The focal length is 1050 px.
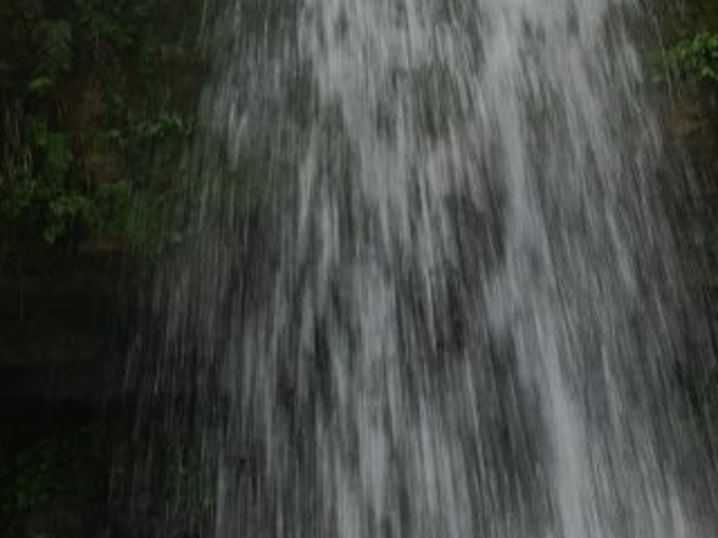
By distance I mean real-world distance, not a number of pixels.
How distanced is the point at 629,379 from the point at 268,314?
3204 mm

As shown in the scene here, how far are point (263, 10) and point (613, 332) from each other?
164 inches

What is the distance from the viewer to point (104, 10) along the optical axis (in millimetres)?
8953

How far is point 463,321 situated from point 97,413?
12.0ft

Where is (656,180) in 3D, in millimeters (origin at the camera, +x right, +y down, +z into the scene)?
(2482, -740, 8798)

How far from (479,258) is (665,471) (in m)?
2.40

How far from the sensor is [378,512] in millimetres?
8957

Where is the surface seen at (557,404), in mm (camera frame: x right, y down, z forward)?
(1721, 1177, 9143)

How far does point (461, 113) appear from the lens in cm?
889

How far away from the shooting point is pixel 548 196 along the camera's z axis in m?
8.91

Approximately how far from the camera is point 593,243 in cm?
896

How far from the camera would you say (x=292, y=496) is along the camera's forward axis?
31.4 feet

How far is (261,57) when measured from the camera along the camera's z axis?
29.9 feet

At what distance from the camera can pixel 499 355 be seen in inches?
364

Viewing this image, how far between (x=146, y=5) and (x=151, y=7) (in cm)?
4

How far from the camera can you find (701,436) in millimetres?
9030

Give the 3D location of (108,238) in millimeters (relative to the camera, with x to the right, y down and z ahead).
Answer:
(-2034, -246, 8557)

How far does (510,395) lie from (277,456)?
2232 millimetres
